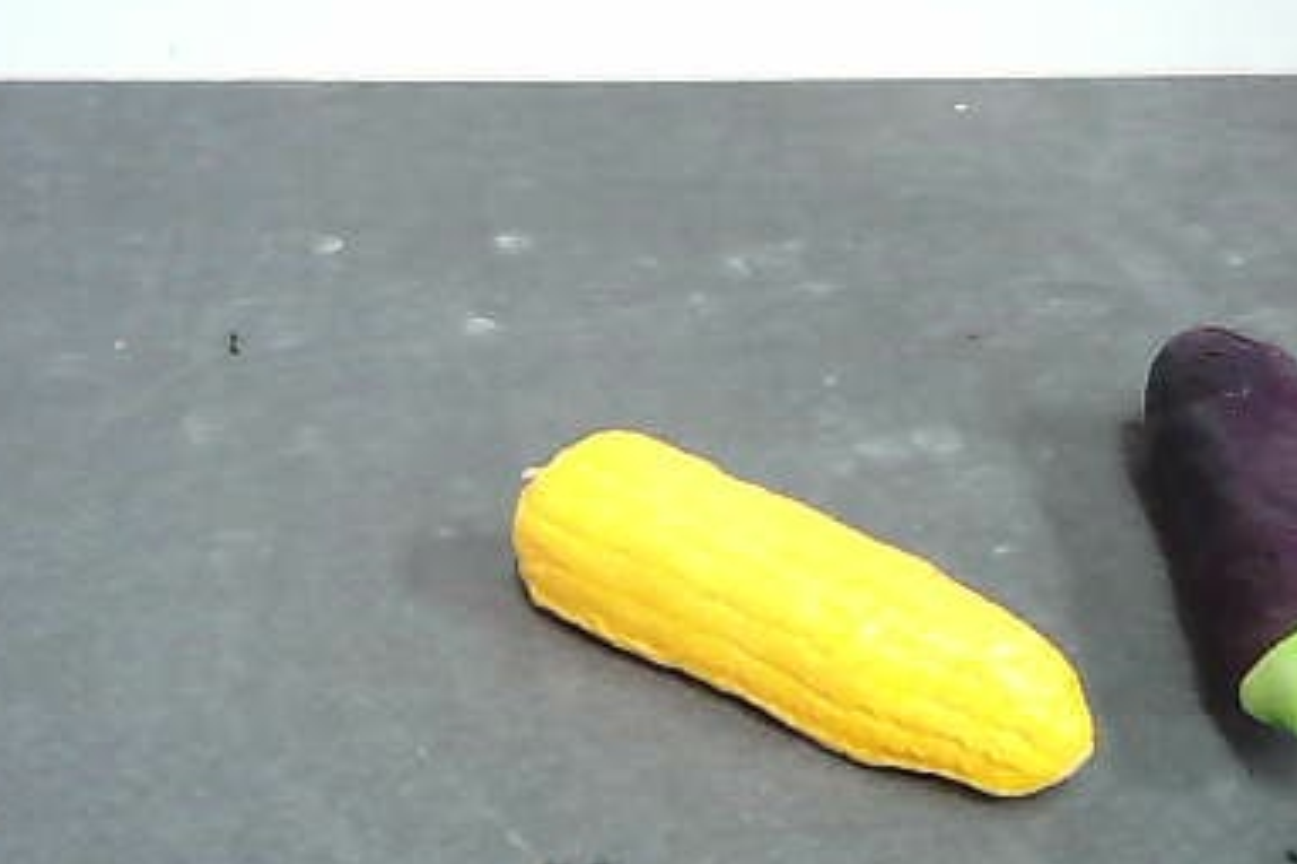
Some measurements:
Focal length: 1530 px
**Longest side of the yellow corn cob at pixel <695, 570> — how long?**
132 mm

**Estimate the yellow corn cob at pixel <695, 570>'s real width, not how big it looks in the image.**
42 mm

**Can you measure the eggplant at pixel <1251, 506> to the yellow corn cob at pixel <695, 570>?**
133 mm

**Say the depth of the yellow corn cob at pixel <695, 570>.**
320 mm

